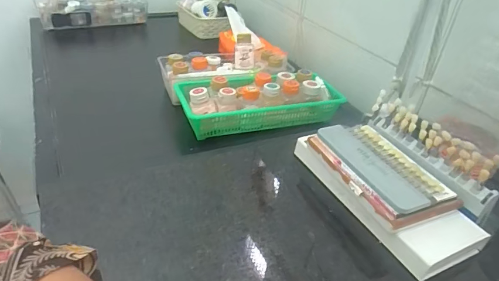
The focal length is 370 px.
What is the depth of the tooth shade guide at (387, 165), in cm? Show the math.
Opposite edges: (323, 127), (428, 209)
True size: about 15.1 cm
Size in the image = sqrt((428 - 323)^2 + (209 - 127)^2) = 133 px
Depth = focal length * true size / size in the image = 370 * 15.1 / 133 = 42.0 cm
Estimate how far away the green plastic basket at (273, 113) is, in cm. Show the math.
Opposite edges: (185, 116), (341, 93)
True size: about 29.6 cm
Size in the image = sqrt((341 - 185)^2 + (116 - 93)^2) = 158 px
Depth = focal length * true size / size in the image = 370 * 29.6 / 158 = 69.3 cm
